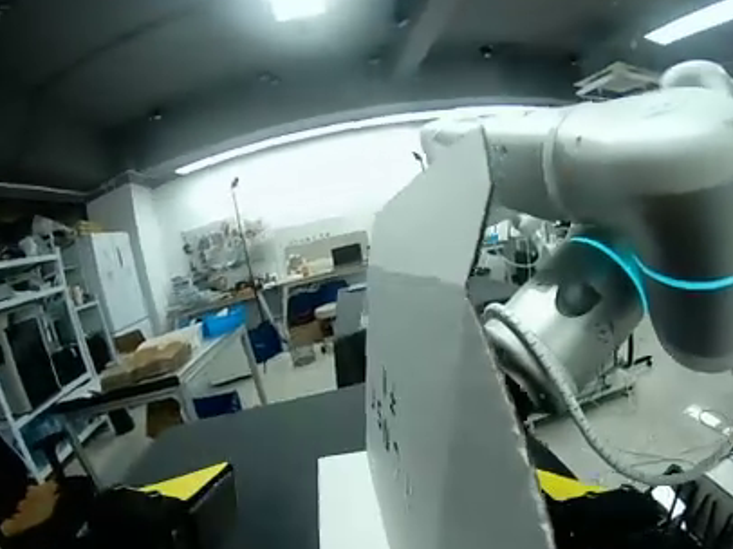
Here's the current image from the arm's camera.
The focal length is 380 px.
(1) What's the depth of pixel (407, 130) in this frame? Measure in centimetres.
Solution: 497 cm
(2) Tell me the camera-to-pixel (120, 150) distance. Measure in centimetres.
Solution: 413 cm
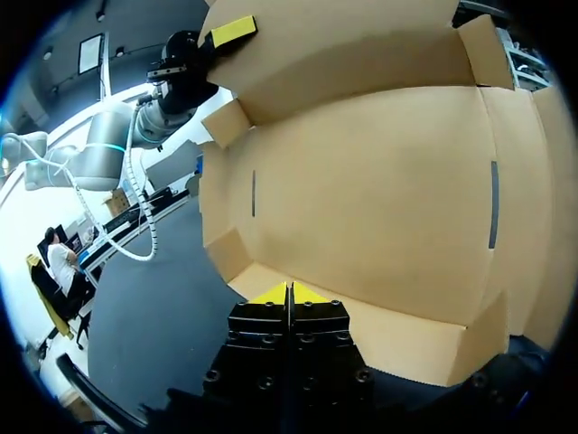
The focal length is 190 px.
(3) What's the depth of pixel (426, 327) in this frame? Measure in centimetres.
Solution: 7 cm
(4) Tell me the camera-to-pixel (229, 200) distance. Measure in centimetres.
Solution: 19 cm
